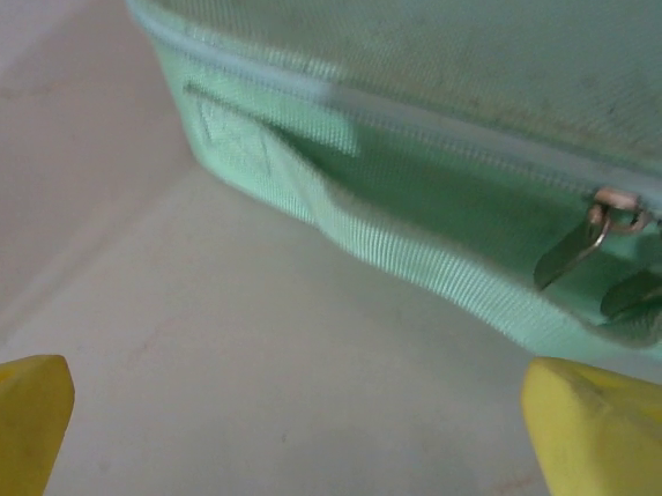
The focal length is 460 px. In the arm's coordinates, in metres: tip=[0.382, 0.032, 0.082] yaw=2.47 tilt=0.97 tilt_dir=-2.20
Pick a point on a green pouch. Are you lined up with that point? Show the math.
Green pouch: at (408, 115)
Where the gripper would land if lowered vertically: (306, 414)
Error right in the picture ≈ 0.026 m
Error up in the picture ≈ 0.057 m
Picture right, in the arm's axes = (cos(yaw), sin(yaw)) = (cos(2.47), sin(2.47)) = (-0.783, 0.622)
Picture up, in the arm's axes = (-sin(yaw), cos(yaw)) = (-0.622, -0.783)
Move = error right × picture right + error up × picture up = 0.026 × (-0.783, 0.622) + 0.057 × (-0.622, -0.783) = (-0.056, -0.028) m
New position = tip + move = (0.382, 0.032) + (-0.056, -0.028) = (0.326, 0.004) m
Distance to move = √((-0.056)² + (-0.028)²) = 0.063 m
Lined up (within 0.02 m)? 0.063 ≥ 0.02, so no
